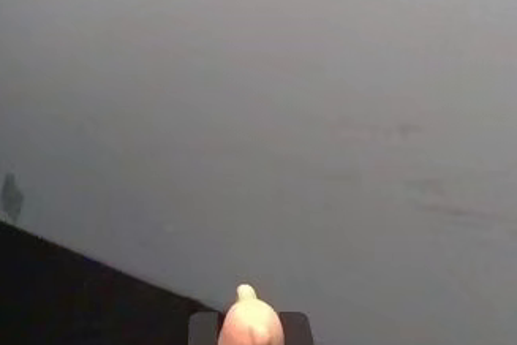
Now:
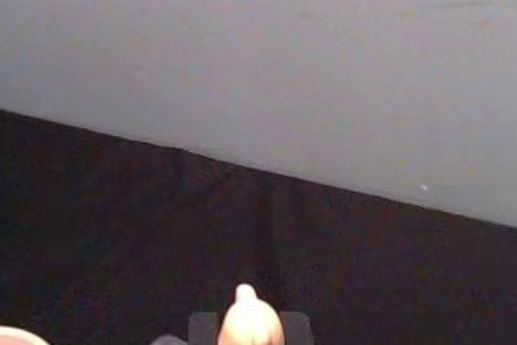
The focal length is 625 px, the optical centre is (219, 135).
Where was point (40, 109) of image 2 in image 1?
[64, 238]
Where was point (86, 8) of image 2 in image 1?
[128, 160]
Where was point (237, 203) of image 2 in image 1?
out of view
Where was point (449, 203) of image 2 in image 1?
out of view
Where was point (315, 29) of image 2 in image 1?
[337, 219]
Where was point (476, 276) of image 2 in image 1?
out of view
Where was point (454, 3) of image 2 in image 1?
[461, 222]
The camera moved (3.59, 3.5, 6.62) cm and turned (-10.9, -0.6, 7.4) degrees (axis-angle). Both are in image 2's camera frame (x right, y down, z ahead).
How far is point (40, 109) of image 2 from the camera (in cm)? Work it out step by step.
Same point in image 1: (64, 238)
Lens distortion: small
Without the rotation = (64, 238) rotated by (10.9, 0.6, -7.4) degrees = (80, 137)
Parallax in x = 80 - 40 = 40 px
Pixels from centre = 80 - 219 = -139 px
Depth = (focal length * move right - pixels from centre * move ahead) / parallax = (625 * 3.59 - (-139) * 6.62) / 40 = (2243.75 - (-920.18)) / 40 = 3163.93 / 40 = 79.1 cm
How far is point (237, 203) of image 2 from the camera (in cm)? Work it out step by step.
Same point in image 1: out of view, so can't triangulate
Depth ~ 51.1 cm
